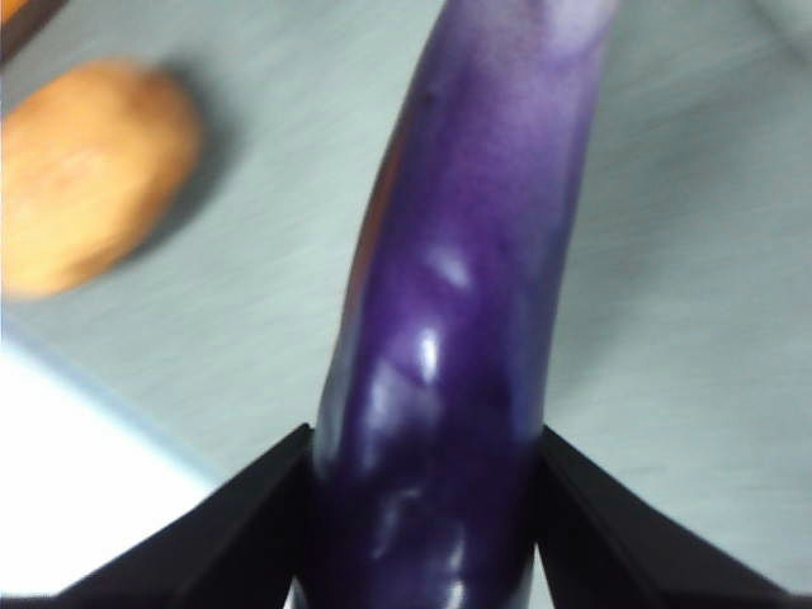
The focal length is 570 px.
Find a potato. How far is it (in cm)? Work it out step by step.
Position in the image: (89, 171)
Opposite edges: (102, 60), (102, 273)
Size in pixels = 273 - 60 = 213 px
Physical size ≈ 7.7 cm
Depth = focal length · physical size / size in pixels = 570 · 7.7 / 213 = 20.6 cm
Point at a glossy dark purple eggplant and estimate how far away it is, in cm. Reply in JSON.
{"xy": [444, 331], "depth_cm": 8.2}
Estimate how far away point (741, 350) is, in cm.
28.1
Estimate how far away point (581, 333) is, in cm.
27.3
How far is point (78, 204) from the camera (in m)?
0.199
